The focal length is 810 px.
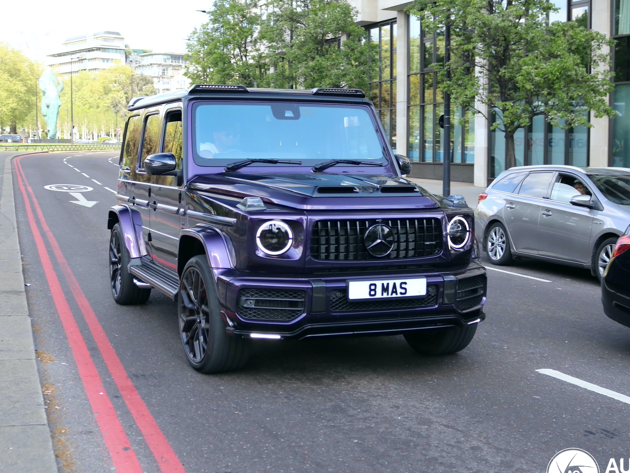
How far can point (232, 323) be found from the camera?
5184 mm

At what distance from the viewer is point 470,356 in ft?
20.5

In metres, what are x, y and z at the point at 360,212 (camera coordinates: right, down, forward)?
(0.29, -0.15, 5.22)

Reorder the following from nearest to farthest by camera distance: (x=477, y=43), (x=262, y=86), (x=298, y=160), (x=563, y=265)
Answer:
(x=298, y=160), (x=563, y=265), (x=477, y=43), (x=262, y=86)

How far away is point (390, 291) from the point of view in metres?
5.21

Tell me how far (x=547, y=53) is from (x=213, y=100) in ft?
43.8

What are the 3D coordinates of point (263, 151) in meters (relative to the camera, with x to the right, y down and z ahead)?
(-0.41, -0.69, 6.50)

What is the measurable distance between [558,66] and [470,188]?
1254 cm

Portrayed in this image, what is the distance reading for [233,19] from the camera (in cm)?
3980

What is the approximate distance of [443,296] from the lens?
5335 millimetres

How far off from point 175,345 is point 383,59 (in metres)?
32.1

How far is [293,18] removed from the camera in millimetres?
33949

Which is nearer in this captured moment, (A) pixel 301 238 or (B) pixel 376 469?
(B) pixel 376 469

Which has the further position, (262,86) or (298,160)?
(262,86)

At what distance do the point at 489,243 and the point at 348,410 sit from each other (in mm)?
7798

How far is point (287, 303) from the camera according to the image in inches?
200

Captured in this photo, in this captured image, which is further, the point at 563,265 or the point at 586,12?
the point at 586,12

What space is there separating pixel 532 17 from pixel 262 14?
24.3 metres

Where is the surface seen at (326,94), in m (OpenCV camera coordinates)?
(0.10, -1.22, 6.89)

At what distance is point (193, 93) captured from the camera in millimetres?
6610

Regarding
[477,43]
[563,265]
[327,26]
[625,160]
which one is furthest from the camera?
[327,26]

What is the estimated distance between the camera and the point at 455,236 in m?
5.50

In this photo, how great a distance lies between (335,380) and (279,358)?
75cm
